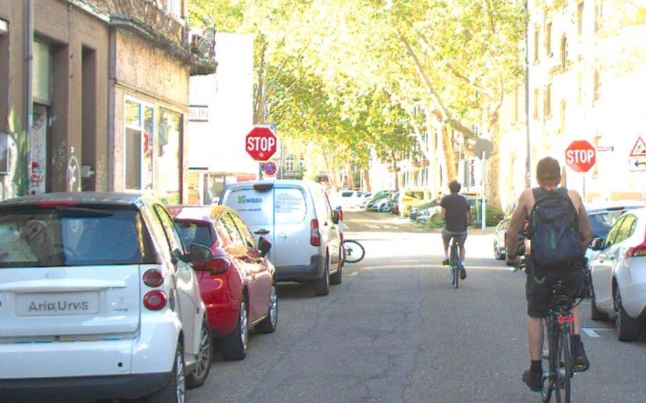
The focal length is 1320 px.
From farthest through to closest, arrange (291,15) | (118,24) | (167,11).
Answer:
1. (291,15)
2. (167,11)
3. (118,24)

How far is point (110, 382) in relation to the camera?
8.85m

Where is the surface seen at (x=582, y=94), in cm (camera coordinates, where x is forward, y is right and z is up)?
(6336, 1263, 499)

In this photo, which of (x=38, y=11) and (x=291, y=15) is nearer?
(x=38, y=11)

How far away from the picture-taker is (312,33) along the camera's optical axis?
6164cm

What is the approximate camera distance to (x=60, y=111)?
22448mm

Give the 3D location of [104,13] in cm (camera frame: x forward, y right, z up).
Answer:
(2426, -391, 323)

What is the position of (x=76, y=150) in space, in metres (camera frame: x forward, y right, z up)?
(22.83, -4.13, 0.83)

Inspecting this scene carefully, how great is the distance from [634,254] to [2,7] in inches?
382

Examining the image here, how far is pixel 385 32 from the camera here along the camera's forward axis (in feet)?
190

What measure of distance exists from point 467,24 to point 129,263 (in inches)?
2065

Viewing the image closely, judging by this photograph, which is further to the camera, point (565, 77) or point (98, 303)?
point (565, 77)

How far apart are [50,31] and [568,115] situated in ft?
154

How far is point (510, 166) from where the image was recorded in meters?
67.8

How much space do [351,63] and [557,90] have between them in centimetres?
1270

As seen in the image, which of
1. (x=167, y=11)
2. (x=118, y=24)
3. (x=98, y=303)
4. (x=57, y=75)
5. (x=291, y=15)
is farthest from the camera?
(x=291, y=15)

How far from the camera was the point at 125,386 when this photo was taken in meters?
8.90

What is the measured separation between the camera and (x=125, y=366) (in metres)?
8.83

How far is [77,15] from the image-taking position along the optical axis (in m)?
22.8

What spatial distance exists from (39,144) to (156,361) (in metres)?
14.2

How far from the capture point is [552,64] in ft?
227

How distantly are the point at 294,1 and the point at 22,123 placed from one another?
42019 mm
